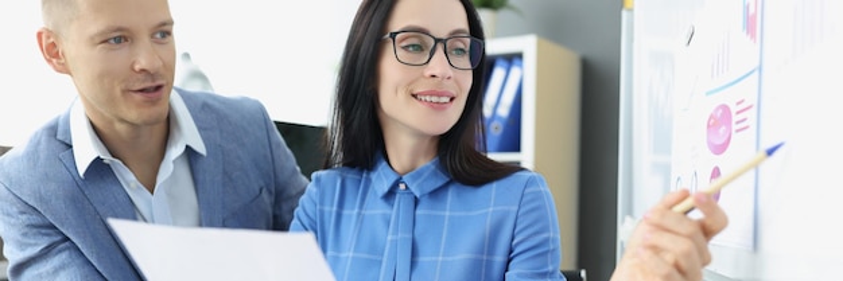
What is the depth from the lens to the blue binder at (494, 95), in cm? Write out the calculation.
Edges: (506, 59), (485, 125)
Actual size across the line of sight ≈ 23.3 cm
Size in the image = √((506 - 485)² + (125 - 59)²) = 69 px
Focal length ≈ 800 px
Depth = focal length × actual size / size in the image = 800 × 23.3 / 69 = 270.1 cm
